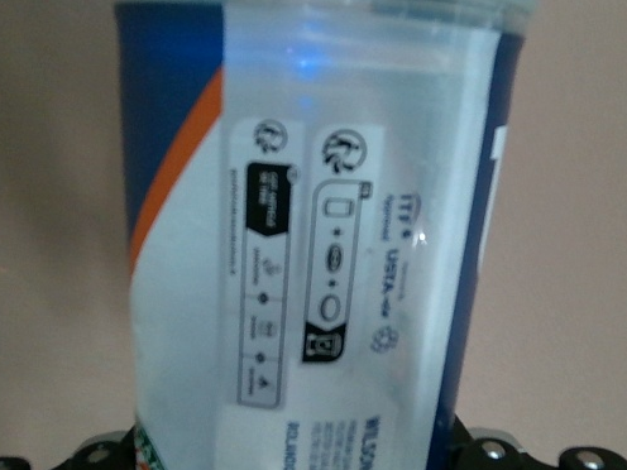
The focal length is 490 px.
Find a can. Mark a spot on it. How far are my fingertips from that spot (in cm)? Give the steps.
Where the fingertips would meet: pixel (303, 394), depth ≈ 16.4 cm
Can: pixel (316, 91), depth ≈ 7.1 cm
Forward = object depth − fingertip depth = 7.1 − 16.4 = -9.3 cm
Right of the fingertips ≈ 0.8 cm
Down from the fingertips ≈ -7.8 cm
Total distance = √(forward² + right² + down²) = √((-9.3)² + 0.8² + (-7.8)²) = 12.2 cm
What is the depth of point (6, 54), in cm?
15.9
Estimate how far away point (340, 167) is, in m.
0.074
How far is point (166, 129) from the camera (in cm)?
7.6
